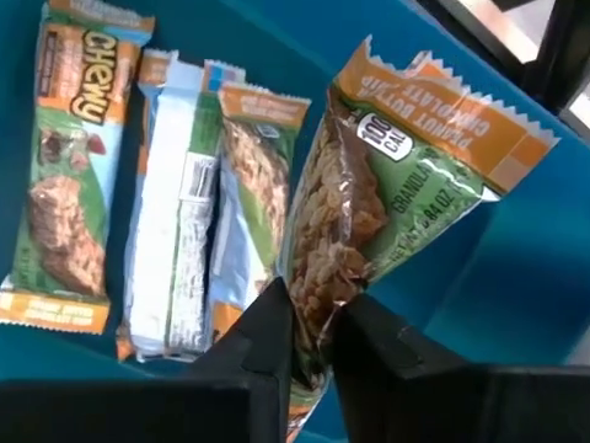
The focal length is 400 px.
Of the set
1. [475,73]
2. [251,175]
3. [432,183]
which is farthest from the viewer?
[251,175]

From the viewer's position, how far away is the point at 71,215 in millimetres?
149

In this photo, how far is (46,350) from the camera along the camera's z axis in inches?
6.85

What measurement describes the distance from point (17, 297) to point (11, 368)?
0.044 metres

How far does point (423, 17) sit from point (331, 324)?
94 millimetres

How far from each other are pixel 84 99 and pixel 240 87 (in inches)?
2.32

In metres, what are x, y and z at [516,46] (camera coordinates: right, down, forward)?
(0.104, -0.083, 0.194)

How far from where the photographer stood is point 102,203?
0.502ft

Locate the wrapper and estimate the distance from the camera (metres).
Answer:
[318,277], 0.083 metres

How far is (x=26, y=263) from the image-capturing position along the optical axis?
0.149 meters

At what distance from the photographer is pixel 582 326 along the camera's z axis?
16.7cm

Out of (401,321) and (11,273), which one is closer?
(401,321)

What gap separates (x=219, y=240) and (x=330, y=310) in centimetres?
8.6

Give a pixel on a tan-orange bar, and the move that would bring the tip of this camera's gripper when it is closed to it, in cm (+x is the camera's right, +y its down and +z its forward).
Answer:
[386,185], offset (1.4, -2.6, -3.0)

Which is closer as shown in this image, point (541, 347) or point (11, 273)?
point (11, 273)

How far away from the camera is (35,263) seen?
0.149 m

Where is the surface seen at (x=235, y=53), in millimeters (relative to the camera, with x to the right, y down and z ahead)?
(-26, -72, 170)

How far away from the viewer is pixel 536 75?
185 mm

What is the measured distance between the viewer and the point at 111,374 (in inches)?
7.25
